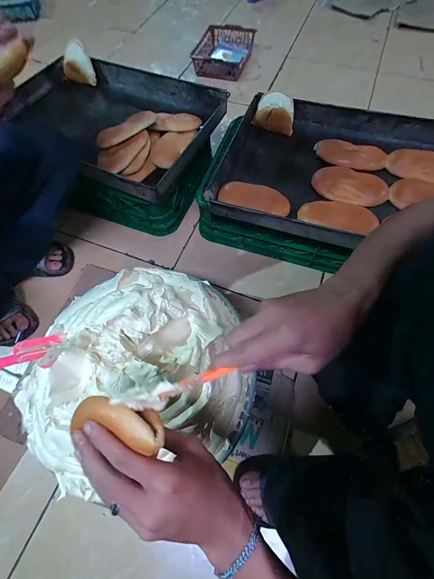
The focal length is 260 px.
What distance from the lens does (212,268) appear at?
751 mm

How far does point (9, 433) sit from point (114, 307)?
0.465 metres

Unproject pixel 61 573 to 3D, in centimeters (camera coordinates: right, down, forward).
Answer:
(-29.5, 53.8, 49.1)

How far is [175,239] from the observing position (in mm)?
822

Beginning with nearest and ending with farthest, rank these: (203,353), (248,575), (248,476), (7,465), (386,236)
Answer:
(248,575) < (386,236) < (203,353) < (248,476) < (7,465)

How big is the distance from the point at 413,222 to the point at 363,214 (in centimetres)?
31.2

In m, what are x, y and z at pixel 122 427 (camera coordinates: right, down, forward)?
(-0.082, 0.119, 0.224)

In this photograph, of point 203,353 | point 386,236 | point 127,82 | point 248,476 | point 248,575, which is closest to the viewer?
point 248,575

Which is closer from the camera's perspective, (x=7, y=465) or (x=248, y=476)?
(x=248, y=476)

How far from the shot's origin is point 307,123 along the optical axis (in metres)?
0.751

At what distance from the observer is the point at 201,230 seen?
30.61 inches

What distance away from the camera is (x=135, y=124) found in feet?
2.310

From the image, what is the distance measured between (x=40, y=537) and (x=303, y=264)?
33.19 inches

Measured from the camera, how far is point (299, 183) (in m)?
0.661

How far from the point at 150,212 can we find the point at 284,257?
1.308ft

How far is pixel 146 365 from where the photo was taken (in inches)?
14.01

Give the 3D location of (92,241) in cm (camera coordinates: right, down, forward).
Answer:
(-40.0, -15.5, 83.1)

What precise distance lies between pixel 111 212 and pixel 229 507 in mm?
784

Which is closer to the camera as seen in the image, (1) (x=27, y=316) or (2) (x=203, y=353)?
(2) (x=203, y=353)

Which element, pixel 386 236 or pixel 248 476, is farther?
pixel 248 476

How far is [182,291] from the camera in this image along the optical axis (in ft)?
1.591

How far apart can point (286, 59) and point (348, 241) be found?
43.32 inches

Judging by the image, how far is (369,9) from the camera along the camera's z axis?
1.285 meters
